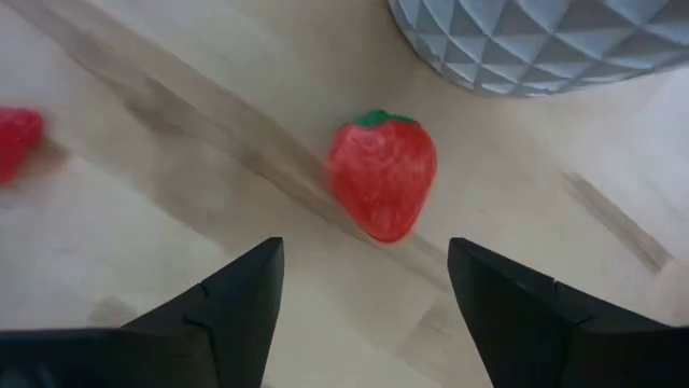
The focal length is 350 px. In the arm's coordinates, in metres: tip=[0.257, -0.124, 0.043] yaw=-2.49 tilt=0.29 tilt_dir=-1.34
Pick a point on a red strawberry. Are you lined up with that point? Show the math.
Red strawberry: pixel (382, 188)
Spot straight below the gripper: (350, 221)
Offset right in the picture ≈ 0.007 m
Offset up in the picture ≈ 0.019 m
Picture right, in the arm's axes = (cos(yaw), sin(yaw)) = (cos(-2.49), sin(-2.49)) = (-0.795, -0.606)
Picture up, in the arm's axes = (-sin(yaw), cos(yaw)) = (0.606, -0.795)
Move = offset right · picture right + offset up · picture up = 0.007 · (-0.795, -0.606) + 0.019 · (0.606, -0.795) = (0.006, -0.019) m
New position = tip + move = (0.257, -0.124) + (0.006, -0.019) = (0.263, -0.143) m
Length of the move = √(0.006² + (-0.019)²) = 0.01992 m
Lined up (within 0.02 m)? 0.01992 < 0.02, so yes
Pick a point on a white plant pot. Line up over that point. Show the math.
White plant pot: pixel (538, 38)
Spot straight below the gripper: (350, 221)
Offset right in the picture ≈ 0.045 m
Offset up in the picture ≈ 0.064 m
Picture right, in the arm's axes = (cos(yaw), sin(yaw)) = (cos(-2.49), sin(-2.49)) = (-0.795, -0.606)
Picture up, in the arm's axes = (-sin(yaw), cos(yaw)) = (0.606, -0.795)
Move = offset right · picture right + offset up · picture up = 0.045 · (-0.795, -0.606) + 0.064 · (0.606, -0.795) = (0.003, -0.078) m
New position = tip + move = (0.257, -0.124) + (0.003, -0.078) = (0.260, -0.202) m
Length of the move = √(0.003² + (-0.078)²) = 0.078 m
Lined up before moving (within 0.02 m)? 0.078 ≥ 0.02, so no
